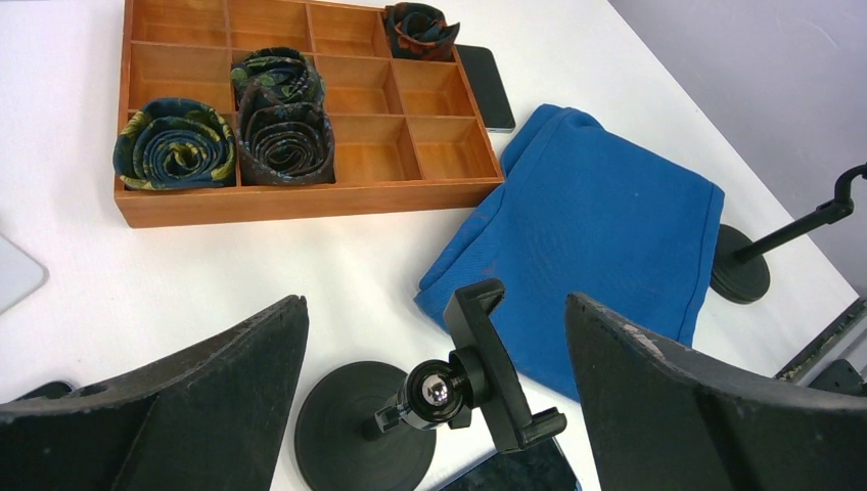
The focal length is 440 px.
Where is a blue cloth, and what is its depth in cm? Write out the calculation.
Location: (597, 222)
Opposite edges: (484, 201), (694, 322)
Size in the image = sqrt((694 - 484)^2 + (322 - 201)^2) = 242 px
Actual size ≈ 26.4 cm
Depth = focal length * actual size / size in the image = 440 * 26.4 / 242 = 48.0 cm
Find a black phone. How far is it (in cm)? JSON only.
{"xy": [476, 56], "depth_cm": 61.1}
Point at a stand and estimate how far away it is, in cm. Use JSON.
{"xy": [741, 273], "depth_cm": 56.3}
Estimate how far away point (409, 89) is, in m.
0.542
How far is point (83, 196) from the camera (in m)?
0.375
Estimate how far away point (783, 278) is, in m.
0.607
